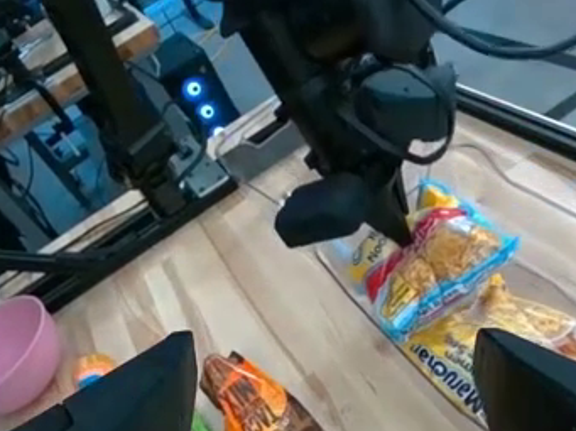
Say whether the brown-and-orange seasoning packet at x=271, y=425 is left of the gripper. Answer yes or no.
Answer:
yes
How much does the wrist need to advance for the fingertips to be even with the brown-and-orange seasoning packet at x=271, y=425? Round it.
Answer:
12in along the approach axis.
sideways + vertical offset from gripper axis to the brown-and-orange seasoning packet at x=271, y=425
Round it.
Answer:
Move the gripper 1in to the left and 9in down.
